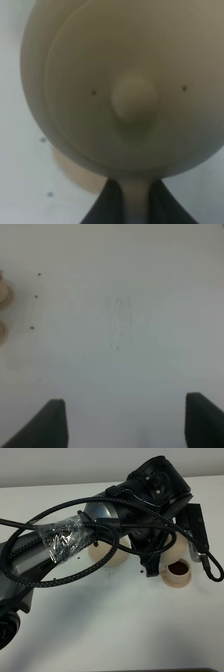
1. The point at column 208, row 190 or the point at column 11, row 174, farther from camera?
The point at column 11, row 174.
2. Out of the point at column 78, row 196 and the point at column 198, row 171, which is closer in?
The point at column 198, row 171.
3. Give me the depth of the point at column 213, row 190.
0.261 metres.
